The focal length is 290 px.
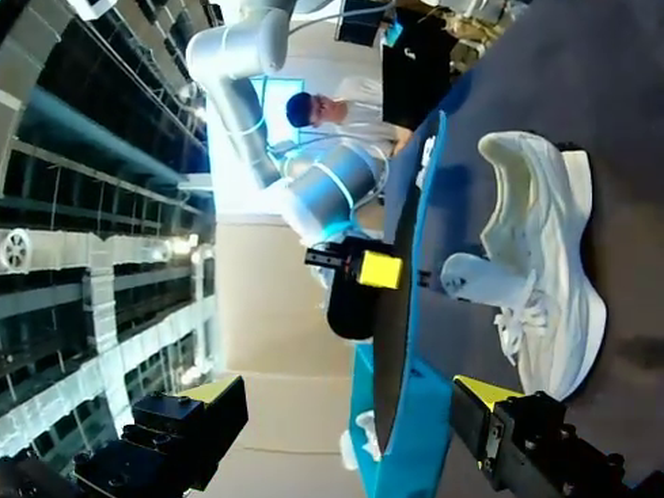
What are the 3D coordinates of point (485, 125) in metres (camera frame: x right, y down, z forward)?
(0.268, -0.227, 0.427)

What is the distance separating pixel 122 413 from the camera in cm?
341.9

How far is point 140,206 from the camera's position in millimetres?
5032

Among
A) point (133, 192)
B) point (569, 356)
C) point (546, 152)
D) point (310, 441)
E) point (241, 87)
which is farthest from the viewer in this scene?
point (133, 192)

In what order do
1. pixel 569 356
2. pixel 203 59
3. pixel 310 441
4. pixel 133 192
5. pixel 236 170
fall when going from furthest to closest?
pixel 133 192 > pixel 310 441 > pixel 236 170 > pixel 203 59 > pixel 569 356

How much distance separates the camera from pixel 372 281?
21.6 cm

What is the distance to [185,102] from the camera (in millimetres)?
5228

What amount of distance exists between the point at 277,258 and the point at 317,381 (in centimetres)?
126.3

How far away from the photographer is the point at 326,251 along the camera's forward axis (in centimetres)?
29.2

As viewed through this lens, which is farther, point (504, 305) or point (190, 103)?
point (190, 103)

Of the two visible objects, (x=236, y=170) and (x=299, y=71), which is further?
(x=299, y=71)

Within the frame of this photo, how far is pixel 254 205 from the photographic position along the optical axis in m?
2.141

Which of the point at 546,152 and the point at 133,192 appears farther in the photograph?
the point at 133,192

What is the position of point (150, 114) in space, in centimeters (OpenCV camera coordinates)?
(-364.4, -274.6, 443.6)

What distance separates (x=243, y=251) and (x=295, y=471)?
1915 mm

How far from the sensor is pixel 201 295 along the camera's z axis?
6.083 metres

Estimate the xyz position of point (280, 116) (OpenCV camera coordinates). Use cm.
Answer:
(-34.3, -87.1, 171.5)

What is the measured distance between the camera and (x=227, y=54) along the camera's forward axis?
39.8 centimetres

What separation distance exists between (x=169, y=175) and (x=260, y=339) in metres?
4.552

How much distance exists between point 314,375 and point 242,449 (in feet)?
3.403

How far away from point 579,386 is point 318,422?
255.0cm

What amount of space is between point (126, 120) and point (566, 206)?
5812 millimetres

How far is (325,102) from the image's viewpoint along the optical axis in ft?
4.491
